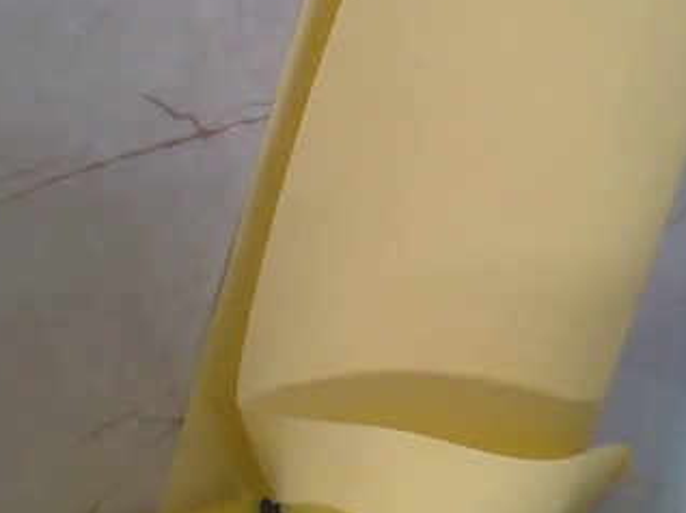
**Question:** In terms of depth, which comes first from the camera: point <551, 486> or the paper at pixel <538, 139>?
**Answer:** the paper at pixel <538, 139>

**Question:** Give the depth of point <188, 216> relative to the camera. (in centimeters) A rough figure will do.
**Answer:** about 8 centimeters

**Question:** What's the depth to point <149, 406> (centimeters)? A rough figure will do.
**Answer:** about 8 centimeters

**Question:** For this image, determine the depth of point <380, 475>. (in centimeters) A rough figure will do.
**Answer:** about 11 centimeters

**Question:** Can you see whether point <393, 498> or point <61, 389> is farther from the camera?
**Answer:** point <393, 498>

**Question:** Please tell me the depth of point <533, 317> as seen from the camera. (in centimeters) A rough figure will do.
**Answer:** about 13 centimeters

